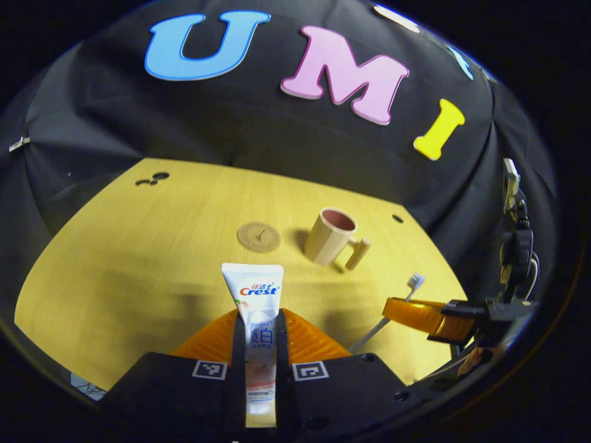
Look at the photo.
depth of point (182, 245) (inches): 12
greater camera distance (point (151, 293), point (317, 222)): point (317, 222)
foreground pick, point (173, 272) vs point (368, 287): point (173, 272)
point (129, 262) distance from point (368, 287) (inches): 18
depth to point (313, 135) (inches): 22
point (129, 262) camera range (inches): 9
